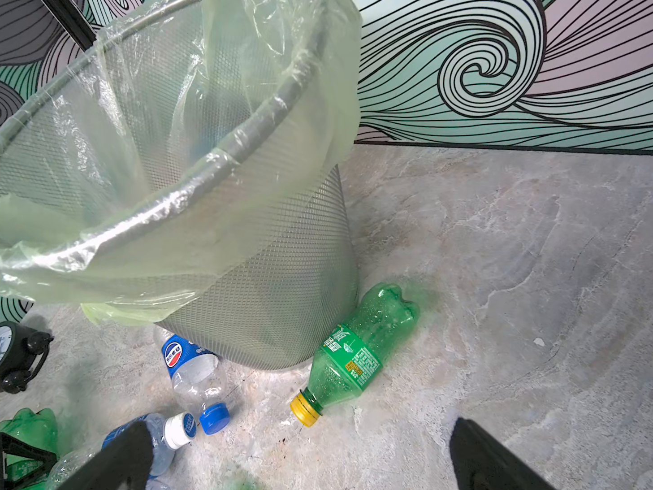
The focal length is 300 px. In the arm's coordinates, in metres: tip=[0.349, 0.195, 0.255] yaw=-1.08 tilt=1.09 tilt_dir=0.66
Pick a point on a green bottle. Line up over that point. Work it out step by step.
Green bottle: at (352, 355)
Where the gripper would land: (373, 469)
Gap right in the image ~ -0.002 m
Gap up in the image ~ 0.085 m
Image right, in the arm's axes = (cos(yaw), sin(yaw)) = (cos(-1.08), sin(-1.08)) = (0.471, -0.882)
Image up, in the arm's axes = (-sin(yaw), cos(yaw)) = (0.882, 0.471)
Move = gap right * image right + gap up * image up = -0.002 * (0.471, -0.882) + 0.085 * (0.882, 0.471) = (0.074, 0.042) m
New position = tip + move = (0.349, 0.195) + (0.074, 0.042) = (0.423, 0.237) m
Distance to move = sqrt(0.074**2 + 0.042**2) = 0.085 m
Lined up before moving (within 0.02 m)? 0.085 >= 0.02, so no
